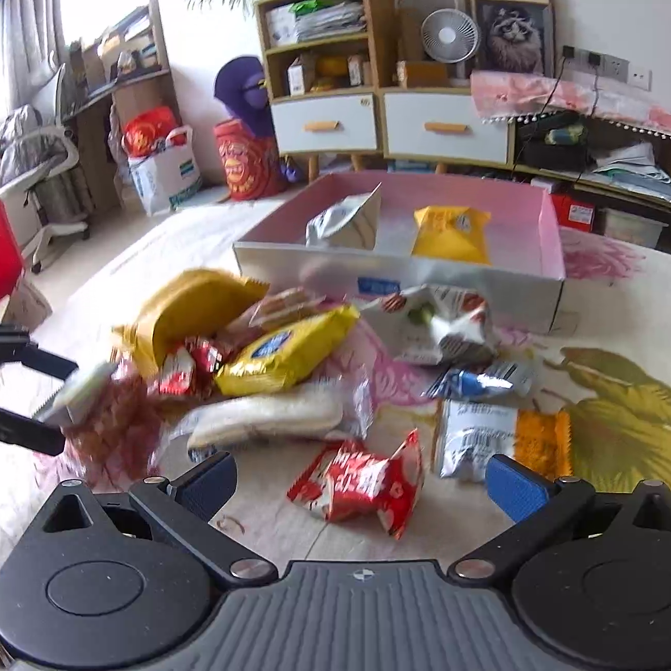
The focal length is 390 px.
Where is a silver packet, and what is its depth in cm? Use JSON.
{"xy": [345, 224], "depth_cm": 27.3}
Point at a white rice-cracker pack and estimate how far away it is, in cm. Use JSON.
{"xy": [271, 418], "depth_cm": 18.8}
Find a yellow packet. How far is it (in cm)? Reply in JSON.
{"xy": [448, 232], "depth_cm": 28.7}
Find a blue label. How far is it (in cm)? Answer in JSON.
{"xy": [270, 347], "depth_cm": 22.2}
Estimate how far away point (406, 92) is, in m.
0.897
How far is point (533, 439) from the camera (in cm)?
18.0
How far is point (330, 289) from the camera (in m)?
0.290
